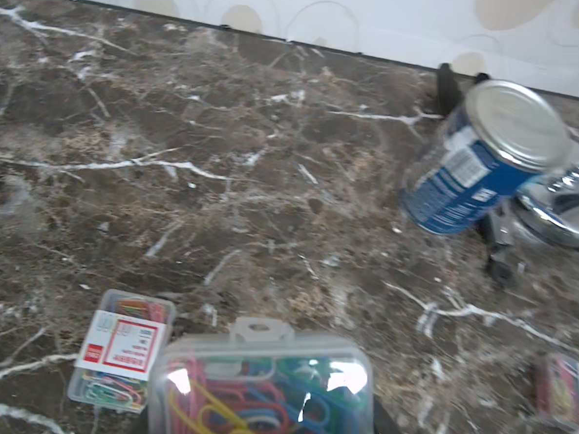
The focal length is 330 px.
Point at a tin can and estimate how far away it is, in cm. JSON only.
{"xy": [501, 138], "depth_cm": 24.6}
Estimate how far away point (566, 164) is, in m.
0.377
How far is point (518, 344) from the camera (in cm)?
30.0
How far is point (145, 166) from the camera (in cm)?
31.2
